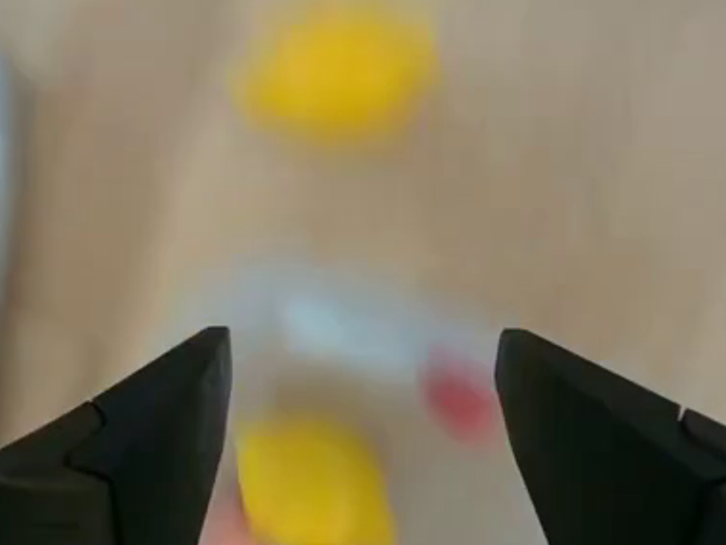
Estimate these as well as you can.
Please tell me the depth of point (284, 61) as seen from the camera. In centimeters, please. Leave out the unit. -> 20.0
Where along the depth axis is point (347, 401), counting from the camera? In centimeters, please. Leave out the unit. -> 21.9
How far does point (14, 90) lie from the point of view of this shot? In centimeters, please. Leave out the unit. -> 18.7
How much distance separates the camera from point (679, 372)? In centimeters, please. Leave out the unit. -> 21.9
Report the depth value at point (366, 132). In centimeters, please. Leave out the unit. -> 20.5
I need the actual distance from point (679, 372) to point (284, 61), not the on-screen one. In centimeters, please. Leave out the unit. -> 16.9
